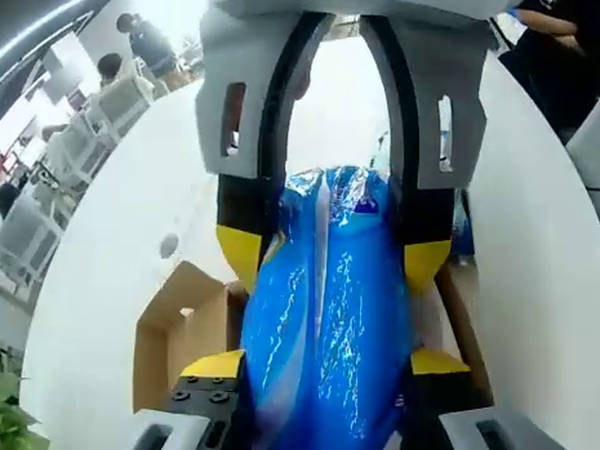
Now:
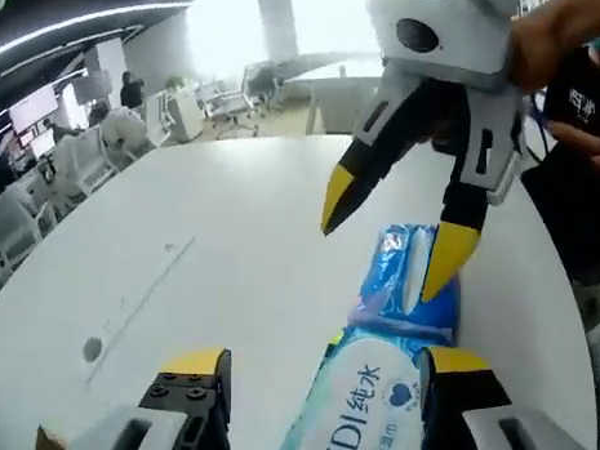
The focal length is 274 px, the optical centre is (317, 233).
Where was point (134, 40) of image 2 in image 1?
[88, 27]
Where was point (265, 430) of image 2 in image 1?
hidden
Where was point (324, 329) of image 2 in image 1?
[365, 156]
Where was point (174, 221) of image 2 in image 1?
hidden
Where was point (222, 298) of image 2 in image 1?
hidden
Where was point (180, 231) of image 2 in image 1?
hidden
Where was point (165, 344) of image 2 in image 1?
hidden
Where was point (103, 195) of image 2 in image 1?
[122, 151]
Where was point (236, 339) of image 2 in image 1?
hidden
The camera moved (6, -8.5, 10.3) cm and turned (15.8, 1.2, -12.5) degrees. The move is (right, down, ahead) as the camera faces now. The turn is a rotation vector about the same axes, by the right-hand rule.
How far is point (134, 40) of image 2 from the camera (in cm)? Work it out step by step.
Match in image 1: (88, 27)
Lens distortion: too large to triangulate
Depth by eye ≈ 371.4 cm
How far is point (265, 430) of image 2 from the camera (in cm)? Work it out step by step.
Match in image 1: hidden, so can't triangulate
Depth by eye ≈ 18.7 cm
